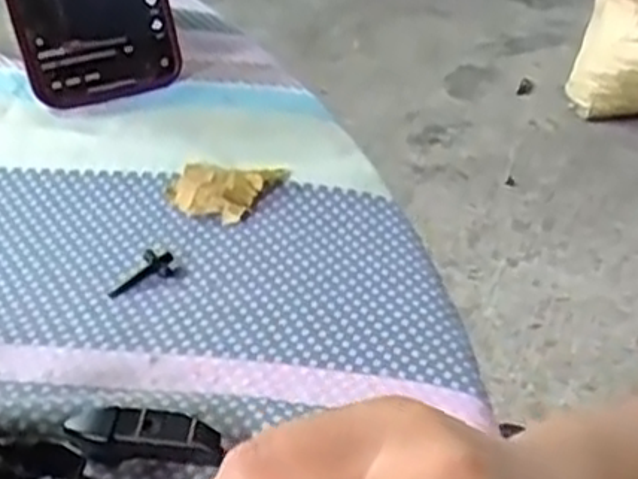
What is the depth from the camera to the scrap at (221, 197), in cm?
41.5
